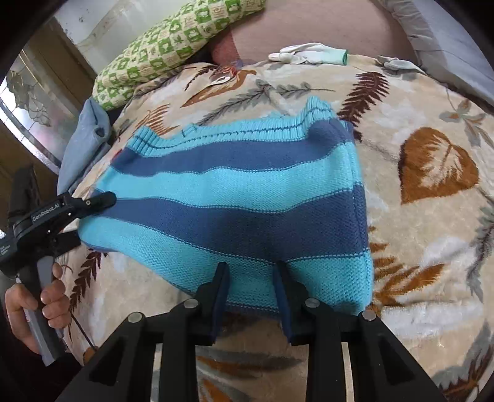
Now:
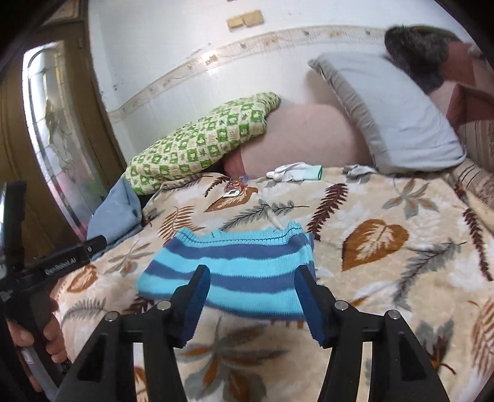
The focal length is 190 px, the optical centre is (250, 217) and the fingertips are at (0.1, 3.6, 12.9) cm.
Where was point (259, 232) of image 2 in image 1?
[255, 121]
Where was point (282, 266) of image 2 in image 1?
[296, 187]
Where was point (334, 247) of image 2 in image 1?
[385, 155]
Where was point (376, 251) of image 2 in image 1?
[446, 180]
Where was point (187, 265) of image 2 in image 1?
[139, 188]
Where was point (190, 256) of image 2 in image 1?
[146, 172]
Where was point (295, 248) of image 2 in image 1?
[321, 149]
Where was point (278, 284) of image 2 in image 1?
[289, 222]
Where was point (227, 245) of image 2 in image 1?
[199, 145]
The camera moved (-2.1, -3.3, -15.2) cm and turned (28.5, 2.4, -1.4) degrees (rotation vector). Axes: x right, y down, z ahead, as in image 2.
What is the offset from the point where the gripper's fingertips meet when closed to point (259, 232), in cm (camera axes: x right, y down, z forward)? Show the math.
Same point in image 1: (255, 121)
Lens distortion: small
Corrected for the turn = (255, 121) rotated by (-28.5, -2.4, 1.4) degrees = (248, 223)
Parallax in x = 248 − 259 = -11 px
Pixels from centre = 248 − 250 = -2 px
Depth = (focal length × move right − pixels from centre × move ahead) ÷ parallax = (190 × (-2.1) − (-2) × (-15.2)) ÷ (-11) = (-399 − 30.4) ÷ (-11) = -429.4 ÷ (-11) = 39.0 cm
Right of the camera = (x − centre x) × depth ÷ focal length = (259 − 250) × 39.0 ÷ 190 = 1.8 cm
Down from the camera = (y − centre y) × depth ÷ focal length = (232 − 217) × 39.0 ÷ 190 = 3.1 cm
From the fingertips = (right, down, depth) − fingertips = (1.8, 3.1, 39.0) − (0.1, 3.6, 12.9) = (1.7, -0.5, 26.1) cm
Between the fingers? no
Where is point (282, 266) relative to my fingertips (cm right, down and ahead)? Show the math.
Same point in image 1: (296, 187)
Lens distortion: too large to triangulate
Depth ≈ 28.5 cm
Right of the camera ≈ 4.9 cm
Down from the camera ≈ 7.6 cm
From the fingertips = (right, down, depth) − fingertips = (4.9, 7.6, 28.5) − (0.1, 3.6, 12.9) = (4.8, 4.0, 15.6) cm
Between the fingers? no
